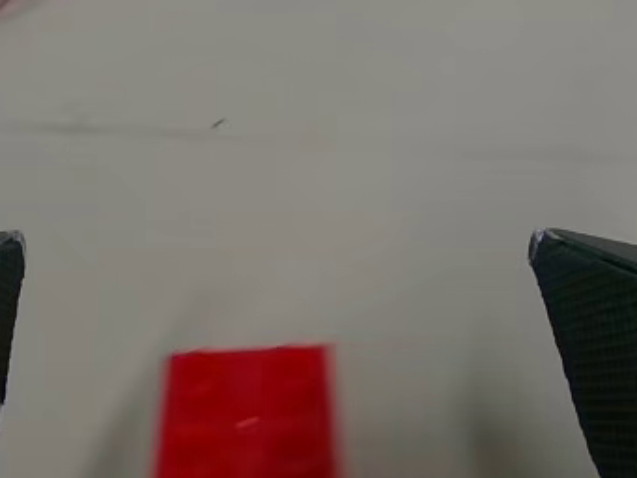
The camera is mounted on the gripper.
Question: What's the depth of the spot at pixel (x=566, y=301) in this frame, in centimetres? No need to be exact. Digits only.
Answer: 10

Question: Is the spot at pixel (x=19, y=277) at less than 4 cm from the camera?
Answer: nope

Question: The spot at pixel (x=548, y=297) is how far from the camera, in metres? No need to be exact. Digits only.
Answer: 0.10

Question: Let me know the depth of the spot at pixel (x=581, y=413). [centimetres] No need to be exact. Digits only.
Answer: 10

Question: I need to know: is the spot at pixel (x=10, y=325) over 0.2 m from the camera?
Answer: nope

